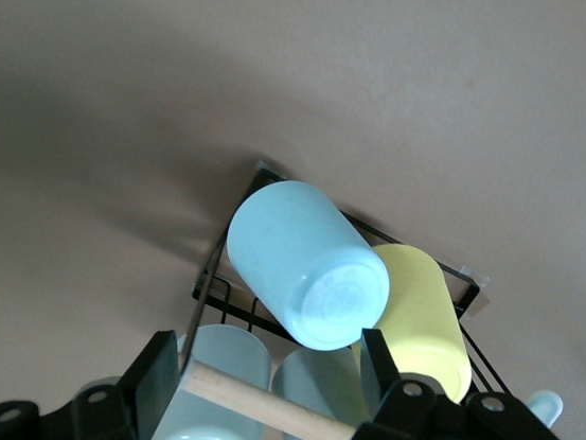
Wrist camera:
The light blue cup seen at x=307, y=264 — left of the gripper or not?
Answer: nope
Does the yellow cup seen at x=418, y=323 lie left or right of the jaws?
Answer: right
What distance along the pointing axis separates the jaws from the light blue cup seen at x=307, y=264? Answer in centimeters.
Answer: 3.6
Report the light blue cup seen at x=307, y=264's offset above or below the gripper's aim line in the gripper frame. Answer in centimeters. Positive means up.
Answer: 2.3
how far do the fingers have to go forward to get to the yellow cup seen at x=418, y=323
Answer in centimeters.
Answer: 5.4
